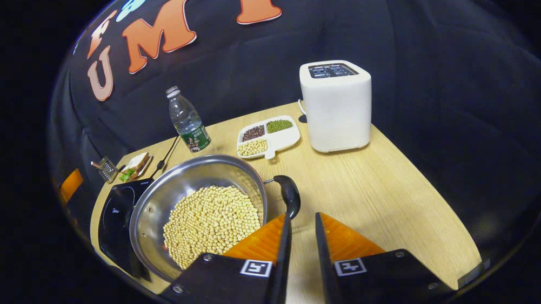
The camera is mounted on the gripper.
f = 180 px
**Question:** Which is further off, the surface at (166,168) or the bottle? Reply in plain English.
**Answer:** Given the surface at (166,168) and the bottle, the farther one from the lens is the surface at (166,168).

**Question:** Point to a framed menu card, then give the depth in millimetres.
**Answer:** I can't tell, because I don't see any framed menu card.

